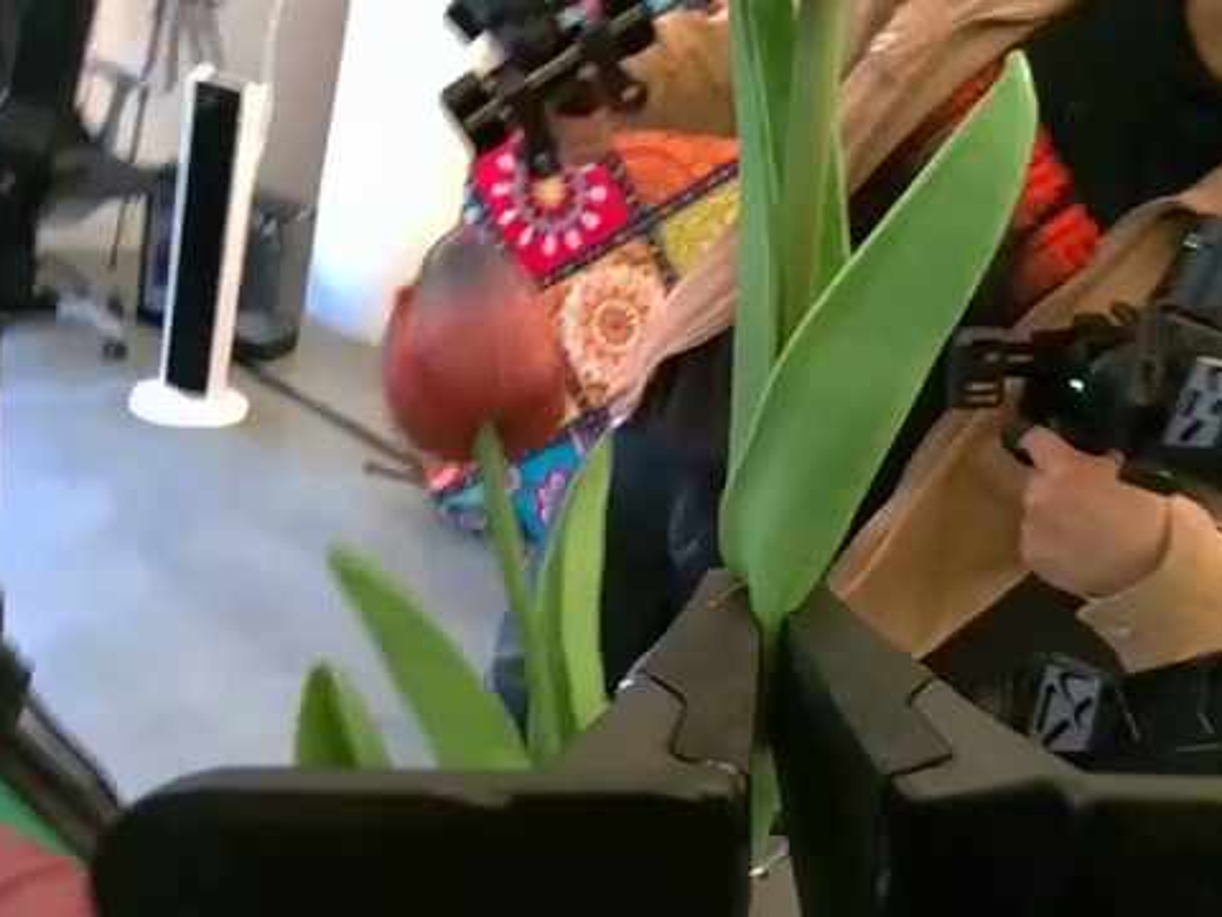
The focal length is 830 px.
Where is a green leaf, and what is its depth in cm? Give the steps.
Position in the image: (856, 360)
Opposite edges: (822, 300), (932, 359)
Size in the image = √((932 − 822)² + (359 − 300)²) = 125 px
Actual size ≈ 1.4 cm
Depth = focal length × actual size ÷ size in the image = 830 × 1.4 ÷ 125 = 9.3 cm
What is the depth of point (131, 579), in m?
1.768
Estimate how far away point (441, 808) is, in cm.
3.4
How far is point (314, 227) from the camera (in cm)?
303.9
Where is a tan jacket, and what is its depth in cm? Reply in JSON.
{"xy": [1179, 607], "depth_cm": 36.5}
